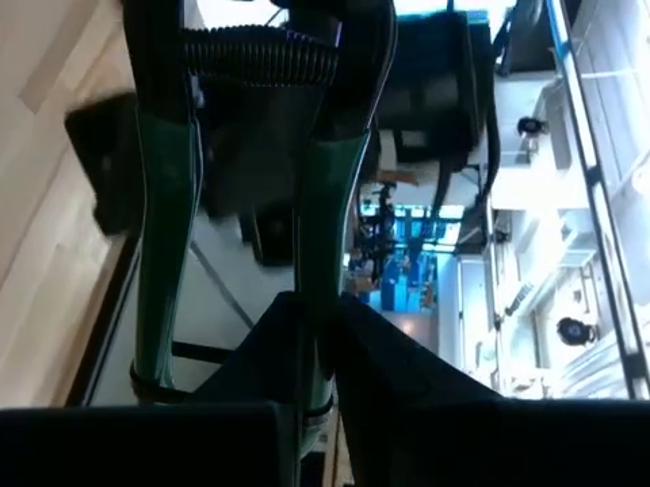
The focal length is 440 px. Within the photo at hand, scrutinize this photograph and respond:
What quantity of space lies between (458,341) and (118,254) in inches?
163.08

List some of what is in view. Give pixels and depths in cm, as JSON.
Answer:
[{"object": "shears", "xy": [320, 223], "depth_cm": 9.1}, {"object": "coil spring", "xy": [256, 54], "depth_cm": 7.8}]

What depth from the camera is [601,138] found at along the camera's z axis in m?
3.69

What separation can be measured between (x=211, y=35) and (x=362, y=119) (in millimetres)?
31

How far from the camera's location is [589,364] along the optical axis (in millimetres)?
3393

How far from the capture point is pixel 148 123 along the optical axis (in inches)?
3.22

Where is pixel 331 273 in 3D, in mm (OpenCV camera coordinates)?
(1, 6, 93)

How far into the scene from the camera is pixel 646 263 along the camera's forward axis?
2.97 meters

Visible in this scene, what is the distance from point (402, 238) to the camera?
4.36 metres

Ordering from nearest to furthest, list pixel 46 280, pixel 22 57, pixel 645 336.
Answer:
pixel 22 57 → pixel 46 280 → pixel 645 336

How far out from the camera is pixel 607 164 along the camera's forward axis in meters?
3.56

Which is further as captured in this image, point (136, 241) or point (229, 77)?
point (136, 241)

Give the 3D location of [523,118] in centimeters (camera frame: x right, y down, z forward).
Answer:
(197.9, -125.9, 461.9)

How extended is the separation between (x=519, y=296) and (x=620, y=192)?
1317 mm

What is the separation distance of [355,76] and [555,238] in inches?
185.48

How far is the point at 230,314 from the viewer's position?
3.17 m

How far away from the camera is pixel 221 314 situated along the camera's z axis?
299.7 cm

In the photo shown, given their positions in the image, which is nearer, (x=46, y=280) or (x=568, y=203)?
(x=46, y=280)
